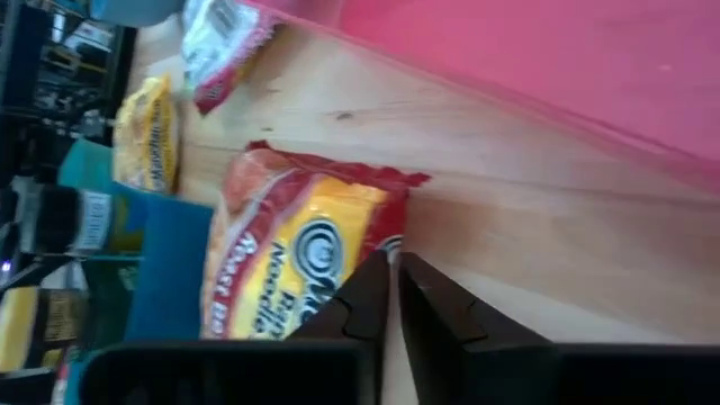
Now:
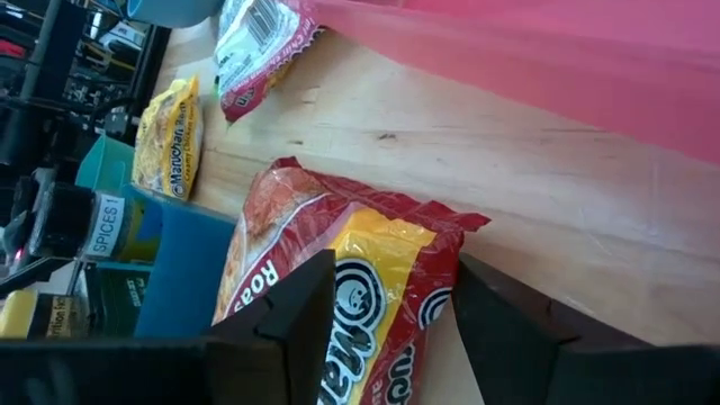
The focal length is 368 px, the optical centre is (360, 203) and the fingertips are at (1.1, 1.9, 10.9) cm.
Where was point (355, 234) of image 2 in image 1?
[320, 199]
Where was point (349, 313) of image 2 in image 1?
[318, 267]
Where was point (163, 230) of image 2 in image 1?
[148, 221]
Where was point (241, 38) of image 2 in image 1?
[206, 34]
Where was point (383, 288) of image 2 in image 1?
[344, 241]
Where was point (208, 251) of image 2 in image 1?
[192, 235]
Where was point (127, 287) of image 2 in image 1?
[120, 274]
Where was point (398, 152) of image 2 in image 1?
[356, 129]
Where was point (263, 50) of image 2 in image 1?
[227, 44]
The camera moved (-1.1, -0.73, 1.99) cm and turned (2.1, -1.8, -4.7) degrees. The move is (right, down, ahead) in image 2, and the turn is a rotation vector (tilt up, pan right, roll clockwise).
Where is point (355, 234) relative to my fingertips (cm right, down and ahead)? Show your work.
Same point in image 1: (320, 199)
Lens distortion: small
With the camera's turn undone = (320, 199) rotated by (-2.1, 1.8, 4.7) degrees = (332, 210)
Disparity in y = 210 − 234 = -24 px
Pixels from centre = 210 − 203 = 7 px
Depth = (focal length × move down − pixels from centre × move ahead) / disparity = (368 × (-0.73) − 7 × 1.99) / (-24) = (-268.64 − 13.93) / (-24) = -282.57 / (-24) = 11.8 cm
Right of the camera = (x − centre x) × depth / focal length = (355 − 360) × 11.8 / 368 = -0.2 cm
Down from the camera = (y − centre y) × depth / focal length = (234 − 203) × 11.8 / 368 = 1.0 cm
Offset = (right, down, depth) − fingertips = (-0.2, 1.0, 11.8) − (1.1, 1.9, 10.9) = (-1.3, -0.9, 0.9) cm
Between the fingers? maybe
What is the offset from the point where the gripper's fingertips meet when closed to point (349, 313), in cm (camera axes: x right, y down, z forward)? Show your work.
Same point in image 1: (318, 267)
Lens distortion: small
With the camera's turn undone = (318, 267) rotated by (-2.1, 1.8, 4.7) degrees = (324, 278)
Disparity in y = 278 − 313 = -35 px
Pixels from centre = 278 − 203 = 75 px
Depth = (focal length × move down − pixels from centre × move ahead) / disparity = (368 × (-0.73) − 75 × 1.99) / (-35) = (-268.64 − 149.25) / (-35) = -417.89 / (-35) = 11.9 cm
Right of the camera = (x − centre x) × depth / focal length = (349 − 360) × 11.9 / 368 = -0.4 cm
Down from the camera = (y − centre y) × depth / focal length = (313 − 203) × 11.9 / 368 = 3.6 cm
Offset = (right, down, depth) − fingertips = (-0.4, 3.6, 11.9) − (1.1, 1.9, 10.9) = (-1.5, 1.7, 1.0) cm
Between the fingers? no
